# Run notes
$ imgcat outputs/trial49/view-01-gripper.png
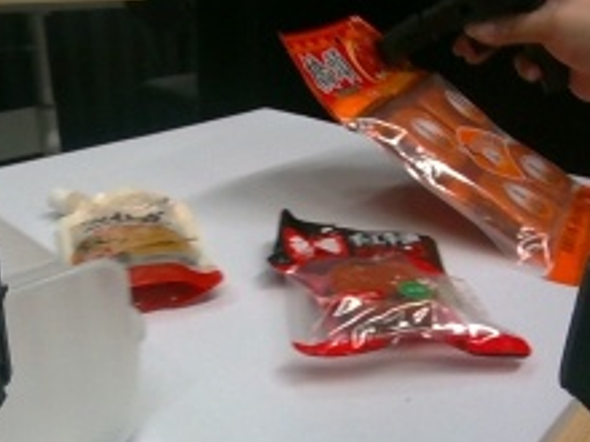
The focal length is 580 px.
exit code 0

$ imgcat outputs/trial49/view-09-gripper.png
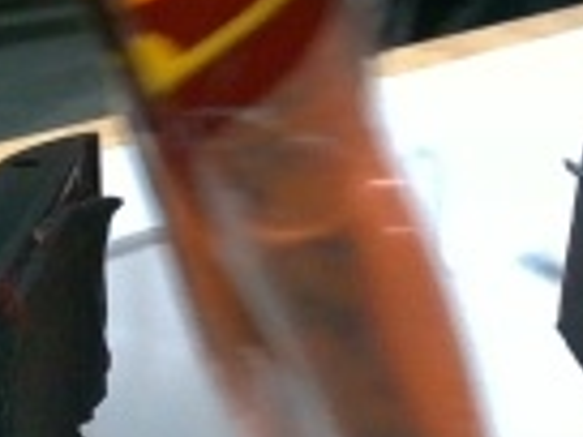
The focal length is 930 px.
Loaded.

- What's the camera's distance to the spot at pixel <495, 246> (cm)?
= 36.5
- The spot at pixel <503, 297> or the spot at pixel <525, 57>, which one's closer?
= spot at pixel <503, 297>
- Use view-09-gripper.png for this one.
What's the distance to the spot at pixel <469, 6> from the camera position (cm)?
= 165.7
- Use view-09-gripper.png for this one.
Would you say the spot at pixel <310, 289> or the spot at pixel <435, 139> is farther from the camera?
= spot at pixel <435, 139>
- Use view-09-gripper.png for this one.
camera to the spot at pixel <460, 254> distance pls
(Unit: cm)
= 35.7
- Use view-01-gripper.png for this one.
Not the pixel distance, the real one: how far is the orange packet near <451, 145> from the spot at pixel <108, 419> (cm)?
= 33.3
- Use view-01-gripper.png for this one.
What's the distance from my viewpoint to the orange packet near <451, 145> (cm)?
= 44.9
